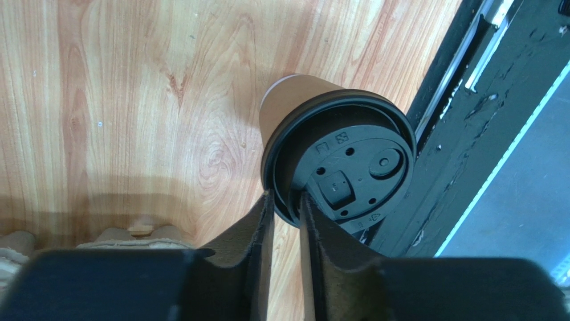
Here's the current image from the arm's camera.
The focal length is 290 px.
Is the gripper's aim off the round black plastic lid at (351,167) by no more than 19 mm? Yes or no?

No.

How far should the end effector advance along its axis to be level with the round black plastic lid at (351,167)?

9 mm.

